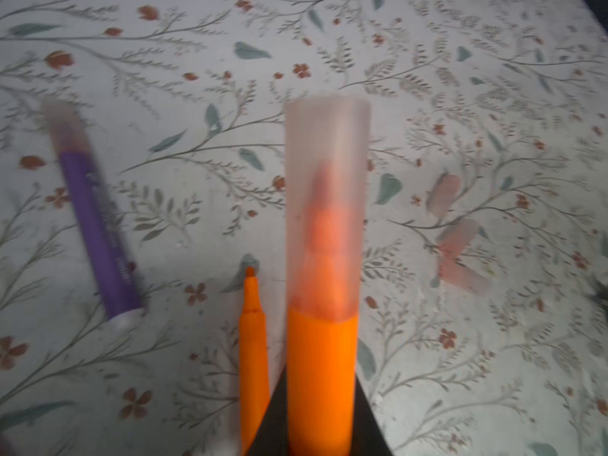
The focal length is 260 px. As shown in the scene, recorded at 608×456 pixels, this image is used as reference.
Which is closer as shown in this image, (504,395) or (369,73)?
(504,395)

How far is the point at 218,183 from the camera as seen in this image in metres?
0.175

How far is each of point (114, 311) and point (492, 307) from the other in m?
0.247

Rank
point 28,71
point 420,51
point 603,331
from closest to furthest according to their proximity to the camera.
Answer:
1. point 28,71
2. point 603,331
3. point 420,51

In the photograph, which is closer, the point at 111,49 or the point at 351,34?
the point at 111,49

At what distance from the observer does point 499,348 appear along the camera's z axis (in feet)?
0.598

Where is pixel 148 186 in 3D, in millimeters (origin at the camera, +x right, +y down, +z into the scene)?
(-96, -24, 164)

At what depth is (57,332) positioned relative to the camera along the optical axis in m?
0.132

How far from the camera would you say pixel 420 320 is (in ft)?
0.576

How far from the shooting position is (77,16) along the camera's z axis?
0.191 metres

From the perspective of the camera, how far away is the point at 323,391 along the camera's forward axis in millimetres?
47

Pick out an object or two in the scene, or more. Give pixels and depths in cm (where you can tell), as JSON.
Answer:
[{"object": "orange pen", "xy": [322, 375], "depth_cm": 4.4}, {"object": "capped purple pen", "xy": [97, 229], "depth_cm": 13.9}, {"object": "translucent pen cap", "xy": [326, 198]}]

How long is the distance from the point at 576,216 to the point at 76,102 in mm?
438

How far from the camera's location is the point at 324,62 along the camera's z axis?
23.4 cm

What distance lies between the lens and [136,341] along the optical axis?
0.450ft

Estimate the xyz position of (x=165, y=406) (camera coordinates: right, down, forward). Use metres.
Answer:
(-0.068, 0.083, 0.131)

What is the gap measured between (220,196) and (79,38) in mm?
145

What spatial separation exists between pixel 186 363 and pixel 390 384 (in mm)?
120
